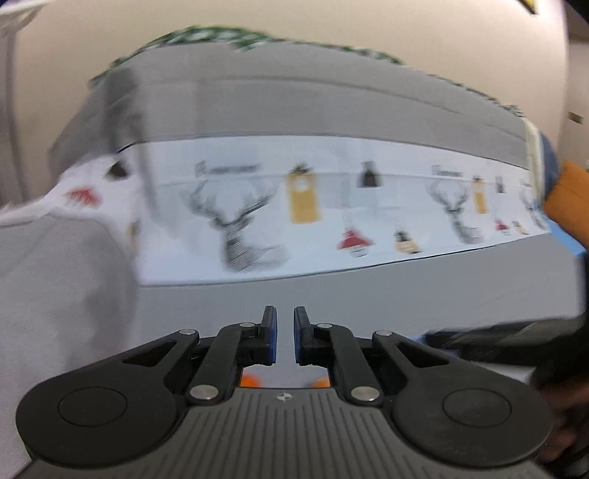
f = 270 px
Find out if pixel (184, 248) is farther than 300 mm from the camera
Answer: yes
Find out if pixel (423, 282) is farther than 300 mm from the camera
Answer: yes
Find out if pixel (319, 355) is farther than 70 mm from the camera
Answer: yes
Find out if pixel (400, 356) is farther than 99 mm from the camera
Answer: no
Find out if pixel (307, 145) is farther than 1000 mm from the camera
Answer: no
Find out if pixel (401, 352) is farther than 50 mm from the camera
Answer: yes
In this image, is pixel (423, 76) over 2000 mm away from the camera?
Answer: no
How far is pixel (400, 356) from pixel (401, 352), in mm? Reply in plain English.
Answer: The distance separating pixel (400, 356) and pixel (401, 352) is roughly 8 mm.
